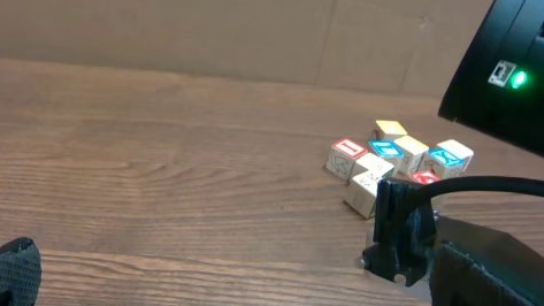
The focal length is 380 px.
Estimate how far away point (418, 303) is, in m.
0.283
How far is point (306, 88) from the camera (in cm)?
61.5
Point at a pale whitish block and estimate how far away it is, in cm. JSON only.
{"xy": [360, 197], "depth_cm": 35.8}
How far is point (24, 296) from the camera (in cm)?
9.0
